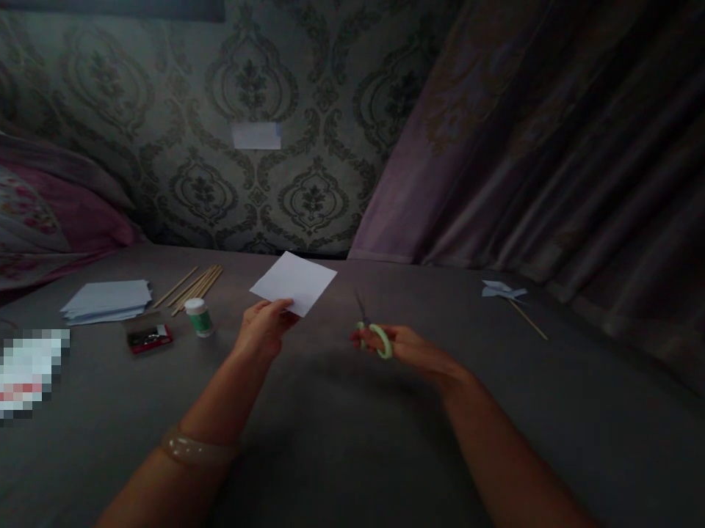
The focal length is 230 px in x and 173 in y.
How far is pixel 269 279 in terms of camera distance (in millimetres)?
344

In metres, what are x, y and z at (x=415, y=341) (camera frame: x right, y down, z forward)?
(0.074, 0.126, 0.301)

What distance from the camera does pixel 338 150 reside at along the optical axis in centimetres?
64.1

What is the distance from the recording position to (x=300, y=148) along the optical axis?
628 millimetres

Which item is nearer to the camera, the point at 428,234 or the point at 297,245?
the point at 428,234

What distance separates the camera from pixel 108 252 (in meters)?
0.545

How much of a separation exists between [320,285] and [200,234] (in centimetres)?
73.7

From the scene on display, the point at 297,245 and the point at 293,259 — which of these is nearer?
the point at 293,259

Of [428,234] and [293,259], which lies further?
[428,234]

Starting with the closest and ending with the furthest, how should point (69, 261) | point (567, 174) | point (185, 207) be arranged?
point (69, 261)
point (567, 174)
point (185, 207)

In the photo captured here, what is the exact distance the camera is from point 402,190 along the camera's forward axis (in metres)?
0.638

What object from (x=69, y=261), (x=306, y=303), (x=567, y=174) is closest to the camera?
(x=306, y=303)

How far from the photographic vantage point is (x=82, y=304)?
364mm

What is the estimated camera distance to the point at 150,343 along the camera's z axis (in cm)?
33.3

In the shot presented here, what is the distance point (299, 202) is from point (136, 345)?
0.621m

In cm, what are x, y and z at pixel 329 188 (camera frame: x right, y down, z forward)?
(-7.4, -29.6, 70.5)

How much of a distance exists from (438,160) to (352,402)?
0.637m

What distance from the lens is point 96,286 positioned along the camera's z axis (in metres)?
0.415

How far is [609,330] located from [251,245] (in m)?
0.993

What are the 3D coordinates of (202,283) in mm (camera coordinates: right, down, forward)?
(-355, 62, 501)

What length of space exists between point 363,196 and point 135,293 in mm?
679

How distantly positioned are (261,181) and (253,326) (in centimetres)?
62.0

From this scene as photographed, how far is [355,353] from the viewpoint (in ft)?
1.322
